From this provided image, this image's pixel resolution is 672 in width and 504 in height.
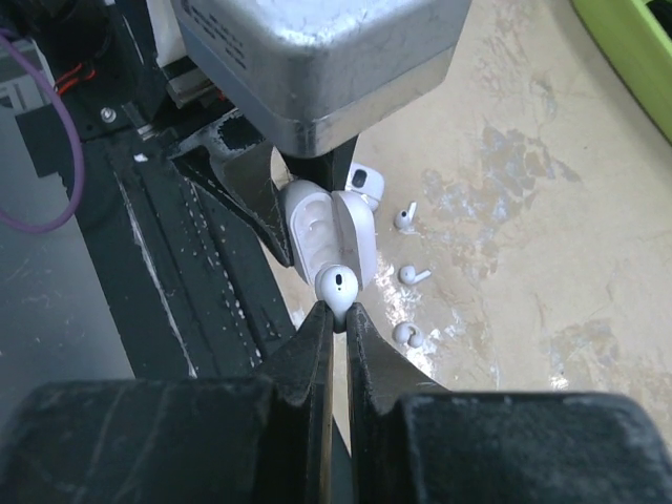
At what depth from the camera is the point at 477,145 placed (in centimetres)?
43.3

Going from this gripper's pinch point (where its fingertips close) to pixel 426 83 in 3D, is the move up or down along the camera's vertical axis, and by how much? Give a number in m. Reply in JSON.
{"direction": "up", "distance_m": 0.053}

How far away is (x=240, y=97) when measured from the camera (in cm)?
7.6

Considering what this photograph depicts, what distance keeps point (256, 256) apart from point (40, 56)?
0.283 meters

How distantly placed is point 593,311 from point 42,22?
55.3 centimetres

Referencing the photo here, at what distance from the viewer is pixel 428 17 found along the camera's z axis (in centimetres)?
6.7

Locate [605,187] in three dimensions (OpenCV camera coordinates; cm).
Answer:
(28.0, -7.6, 43.9)

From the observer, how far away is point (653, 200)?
17.40 inches

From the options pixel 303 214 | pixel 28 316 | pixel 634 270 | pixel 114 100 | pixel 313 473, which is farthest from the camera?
pixel 634 270

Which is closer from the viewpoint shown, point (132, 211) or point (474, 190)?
point (132, 211)

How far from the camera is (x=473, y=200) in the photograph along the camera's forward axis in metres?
0.426

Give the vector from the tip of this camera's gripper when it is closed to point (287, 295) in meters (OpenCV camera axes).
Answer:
(-0.054, 0.018, 0.251)

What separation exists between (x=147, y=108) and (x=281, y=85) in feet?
0.347

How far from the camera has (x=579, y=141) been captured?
17.44 inches

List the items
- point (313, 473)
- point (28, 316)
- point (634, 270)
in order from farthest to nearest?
point (634, 270) → point (28, 316) → point (313, 473)

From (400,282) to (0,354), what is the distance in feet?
1.220

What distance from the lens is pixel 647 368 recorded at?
1.381 feet

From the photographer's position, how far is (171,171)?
0.402 meters

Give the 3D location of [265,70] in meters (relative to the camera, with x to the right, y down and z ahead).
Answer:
(-0.012, -0.029, 0.063)

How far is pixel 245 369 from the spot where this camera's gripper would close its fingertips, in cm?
26.8

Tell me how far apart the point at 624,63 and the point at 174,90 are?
50.1 cm

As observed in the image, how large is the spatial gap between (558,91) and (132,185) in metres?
0.455

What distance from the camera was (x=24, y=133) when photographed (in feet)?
1.274

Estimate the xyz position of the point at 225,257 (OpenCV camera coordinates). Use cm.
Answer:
(-11.5, -0.1, 39.9)

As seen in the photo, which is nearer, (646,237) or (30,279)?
(30,279)

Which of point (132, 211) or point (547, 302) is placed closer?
point (132, 211)

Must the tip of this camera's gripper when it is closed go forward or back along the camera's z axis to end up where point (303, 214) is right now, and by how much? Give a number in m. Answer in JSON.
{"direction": "forward", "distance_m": 0.034}
